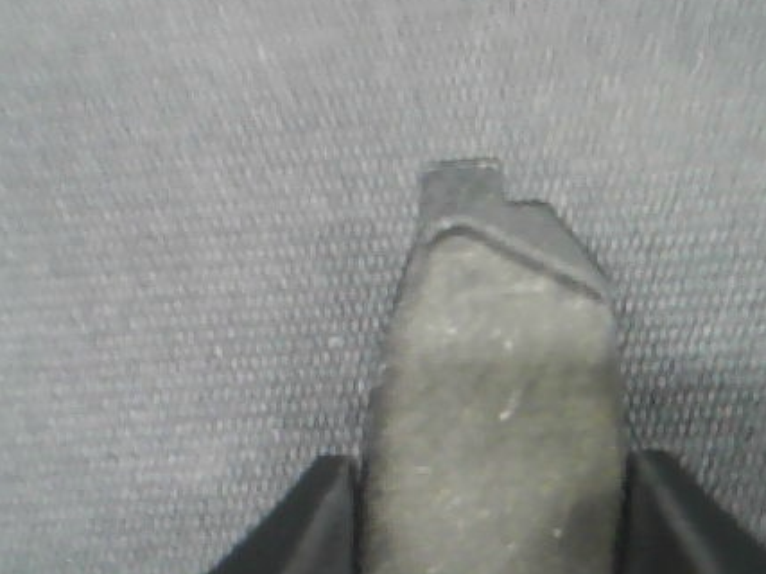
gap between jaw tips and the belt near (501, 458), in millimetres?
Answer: Approximately 8 millimetres.
